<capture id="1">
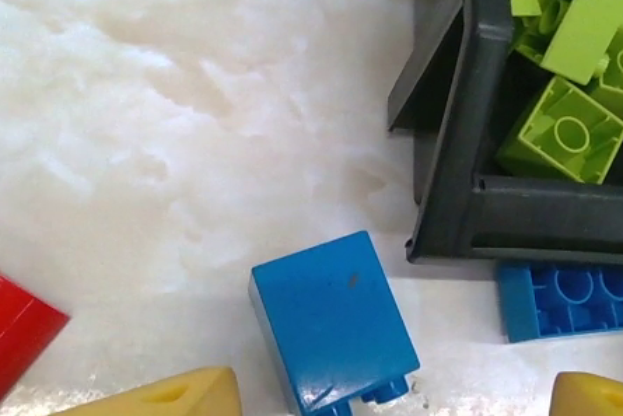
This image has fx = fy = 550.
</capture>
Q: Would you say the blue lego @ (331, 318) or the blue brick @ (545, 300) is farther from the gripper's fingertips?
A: blue brick
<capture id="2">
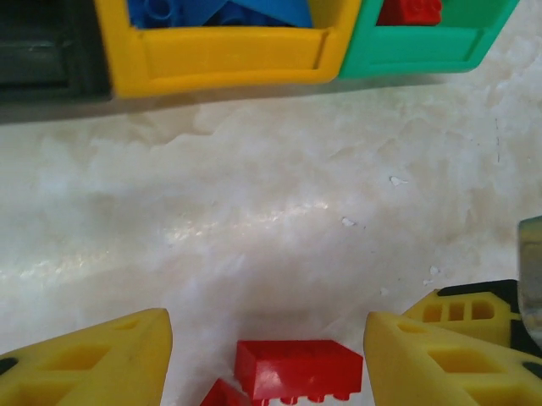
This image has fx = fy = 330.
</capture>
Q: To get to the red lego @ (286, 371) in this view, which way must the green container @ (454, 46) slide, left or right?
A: left
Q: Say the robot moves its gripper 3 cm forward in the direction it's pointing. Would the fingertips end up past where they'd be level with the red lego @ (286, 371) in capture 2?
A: Nope
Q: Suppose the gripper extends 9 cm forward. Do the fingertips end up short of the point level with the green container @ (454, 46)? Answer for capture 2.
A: Yep
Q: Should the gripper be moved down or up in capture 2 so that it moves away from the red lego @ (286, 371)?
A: up
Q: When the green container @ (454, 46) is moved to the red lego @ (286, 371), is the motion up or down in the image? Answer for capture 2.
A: down
